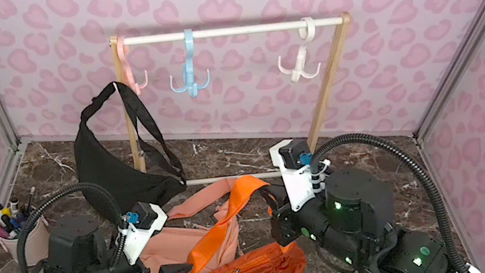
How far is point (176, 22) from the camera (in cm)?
100.3
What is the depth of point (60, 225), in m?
0.587
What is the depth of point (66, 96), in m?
1.163
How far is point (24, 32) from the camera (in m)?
1.015
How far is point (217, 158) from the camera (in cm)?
118.3
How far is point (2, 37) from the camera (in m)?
1.019
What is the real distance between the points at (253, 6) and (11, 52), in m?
0.598
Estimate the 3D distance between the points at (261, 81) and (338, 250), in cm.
68.1
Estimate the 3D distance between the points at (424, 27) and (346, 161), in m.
0.372
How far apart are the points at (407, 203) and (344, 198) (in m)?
0.707
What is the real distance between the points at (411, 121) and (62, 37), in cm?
98.4
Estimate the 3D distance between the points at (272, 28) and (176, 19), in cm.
30.6
